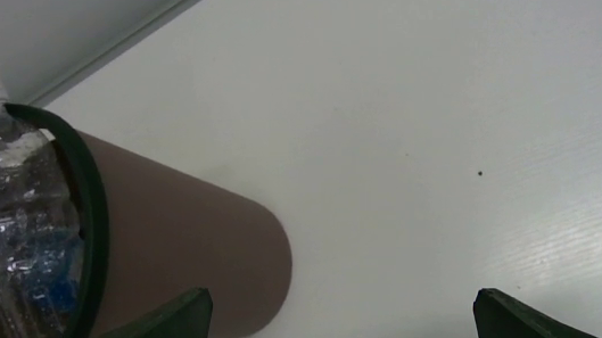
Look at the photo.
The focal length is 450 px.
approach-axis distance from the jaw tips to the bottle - 11 cm
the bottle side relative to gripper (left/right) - left
